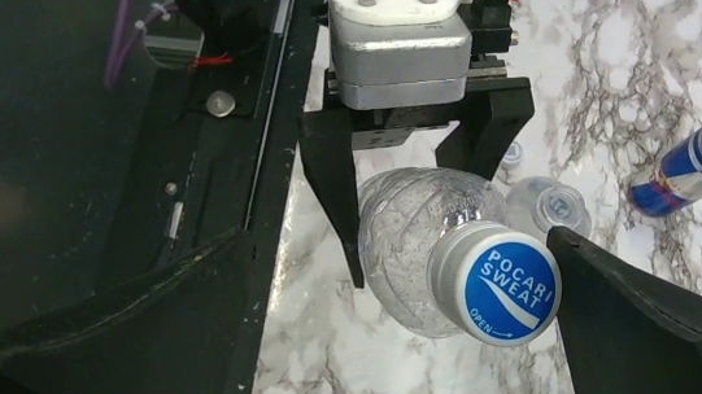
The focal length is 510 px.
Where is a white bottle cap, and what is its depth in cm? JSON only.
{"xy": [495, 278], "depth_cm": 12.5}
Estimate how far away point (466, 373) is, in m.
0.468
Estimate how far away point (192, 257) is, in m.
0.120
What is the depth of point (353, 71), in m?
0.155
